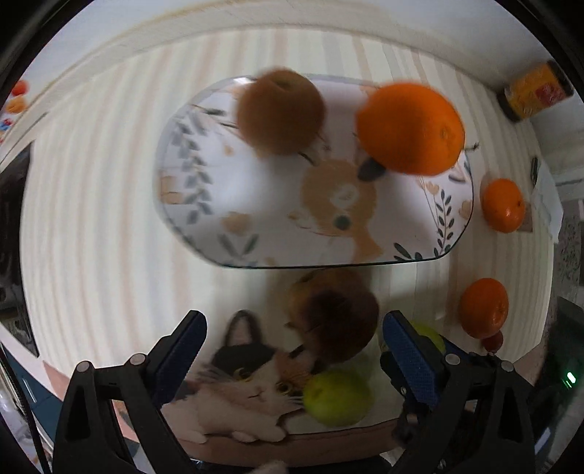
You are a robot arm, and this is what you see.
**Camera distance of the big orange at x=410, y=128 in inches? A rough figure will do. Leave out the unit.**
4

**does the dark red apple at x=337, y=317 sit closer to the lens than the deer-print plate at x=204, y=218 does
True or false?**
True

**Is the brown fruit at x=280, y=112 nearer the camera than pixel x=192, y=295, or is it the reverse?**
brown fruit at x=280, y=112

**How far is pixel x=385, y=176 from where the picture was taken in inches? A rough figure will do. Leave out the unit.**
7

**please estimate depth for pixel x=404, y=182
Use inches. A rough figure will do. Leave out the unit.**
7

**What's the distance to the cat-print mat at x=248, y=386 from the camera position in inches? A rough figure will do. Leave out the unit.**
7

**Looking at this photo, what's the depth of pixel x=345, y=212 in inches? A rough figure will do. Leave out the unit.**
7

